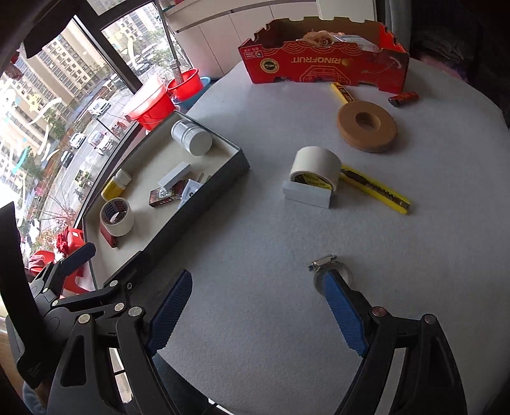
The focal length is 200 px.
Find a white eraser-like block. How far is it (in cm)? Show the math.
Pixel: (317, 196)
Opposite edges: (282, 187), (329, 199)
Span in the image = sqrt((329 - 282)^2 + (199 - 187)^2) = 49 px
Real span ≈ 4.8 cm
Distance from the camera = focal length * real span / span in the image = 200 * 4.8 / 49 = 19.6 cm
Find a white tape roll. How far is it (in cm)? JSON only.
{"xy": [115, 215], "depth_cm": 26.2}
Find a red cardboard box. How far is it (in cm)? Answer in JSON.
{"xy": [275, 56], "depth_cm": 25.2}
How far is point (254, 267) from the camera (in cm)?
19.5
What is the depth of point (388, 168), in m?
0.189
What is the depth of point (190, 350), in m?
0.176
